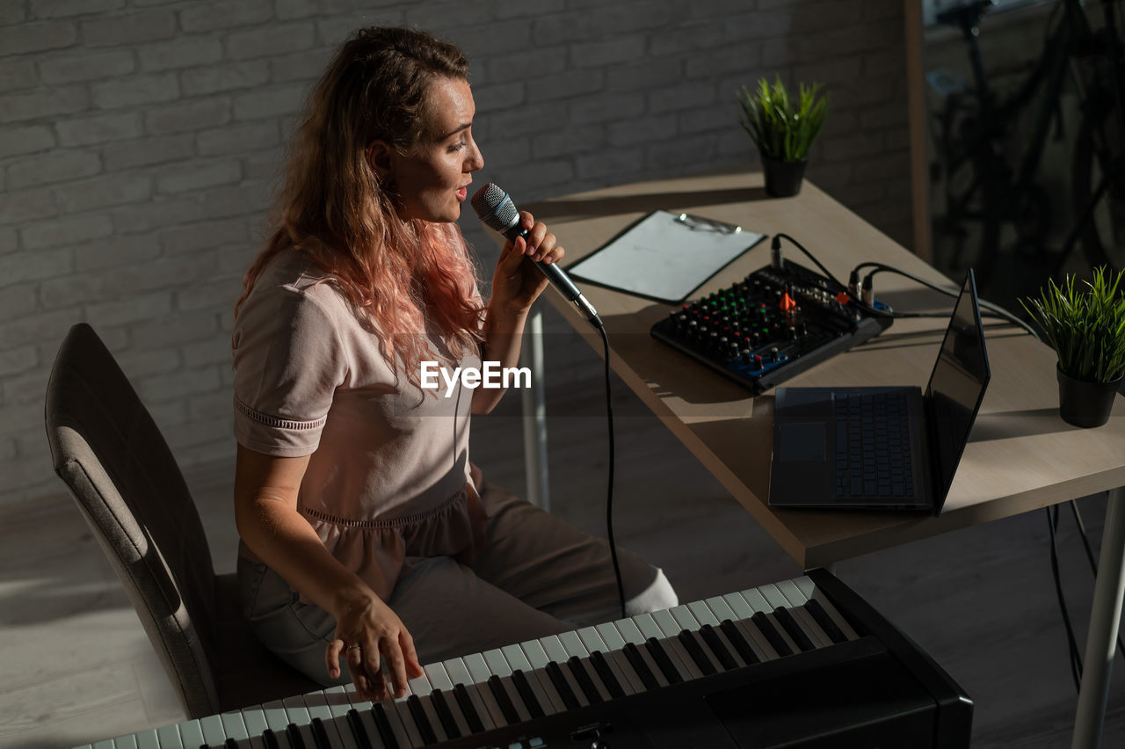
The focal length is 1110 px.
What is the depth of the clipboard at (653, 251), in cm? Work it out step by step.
Edge pixels: (567, 270), (764, 235)
Real size ≈ 35.9 cm
Size in the image = √((764 - 567)² + (270 - 235)²) = 200 px
Depth = focal length × real size / size in the image = 1110 × 35.9 / 200 = 199.2 cm
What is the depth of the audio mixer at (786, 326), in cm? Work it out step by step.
Edge pixels: (651, 335), (891, 321)
Real size ≈ 37.1 cm
Size in the image = √((891 - 651)² + (335 - 321)²) = 240 px
Depth = focal length × real size / size in the image = 1110 × 37.1 / 240 = 171.6 cm
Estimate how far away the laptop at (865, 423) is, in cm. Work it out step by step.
Edge pixels: (969, 271), (771, 506)
Real size ≈ 39.9 cm
Size in the image = √((969 - 771)² + (506 - 271)²) = 307 px
Depth = focal length × real size / size in the image = 1110 × 39.9 / 307 = 144.3 cm
